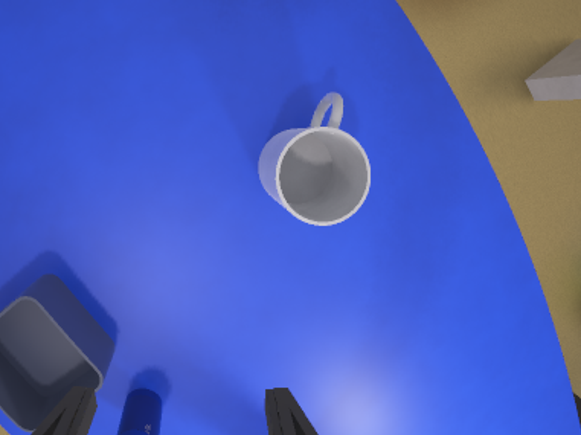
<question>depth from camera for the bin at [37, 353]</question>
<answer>17.9 inches</answer>
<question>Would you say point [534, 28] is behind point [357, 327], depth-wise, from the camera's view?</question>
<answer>Yes</answer>
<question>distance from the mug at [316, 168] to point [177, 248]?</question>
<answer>6.6 inches</answer>
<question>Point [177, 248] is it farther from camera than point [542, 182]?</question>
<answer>No</answer>
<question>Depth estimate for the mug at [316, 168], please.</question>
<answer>18.9 inches</answer>
